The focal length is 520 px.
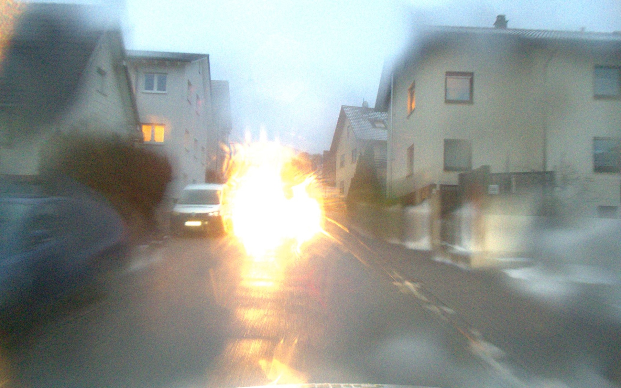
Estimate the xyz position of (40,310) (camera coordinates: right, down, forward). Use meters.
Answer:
(-2.99, 1.24, 5.67)

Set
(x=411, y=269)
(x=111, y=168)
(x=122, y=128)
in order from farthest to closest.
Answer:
(x=122, y=128) → (x=111, y=168) → (x=411, y=269)

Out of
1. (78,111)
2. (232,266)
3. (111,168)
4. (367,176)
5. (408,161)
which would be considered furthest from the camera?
(367,176)

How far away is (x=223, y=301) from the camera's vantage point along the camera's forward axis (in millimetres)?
7386

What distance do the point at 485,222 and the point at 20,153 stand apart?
15.2 meters

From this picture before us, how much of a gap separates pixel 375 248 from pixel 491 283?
5.71 meters

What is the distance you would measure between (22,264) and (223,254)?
7.77m

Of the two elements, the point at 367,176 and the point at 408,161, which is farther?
the point at 367,176

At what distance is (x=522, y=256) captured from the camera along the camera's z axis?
11.6m

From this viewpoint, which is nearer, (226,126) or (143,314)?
(143,314)

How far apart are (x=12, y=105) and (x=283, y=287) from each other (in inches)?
551

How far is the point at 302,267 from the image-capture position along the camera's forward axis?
10.9 m

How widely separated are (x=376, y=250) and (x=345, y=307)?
6822 millimetres

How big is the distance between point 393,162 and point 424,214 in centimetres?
901

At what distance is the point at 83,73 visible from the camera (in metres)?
18.8

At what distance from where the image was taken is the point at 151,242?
16.0 m

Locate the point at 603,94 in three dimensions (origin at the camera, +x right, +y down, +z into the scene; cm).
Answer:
(1148, -367, 2080)

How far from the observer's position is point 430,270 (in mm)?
10346

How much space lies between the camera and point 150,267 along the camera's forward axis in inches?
430

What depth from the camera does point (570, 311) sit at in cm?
661

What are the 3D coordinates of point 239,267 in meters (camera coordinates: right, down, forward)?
(-1.58, 1.53, 10.83)

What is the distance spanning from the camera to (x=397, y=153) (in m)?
28.3
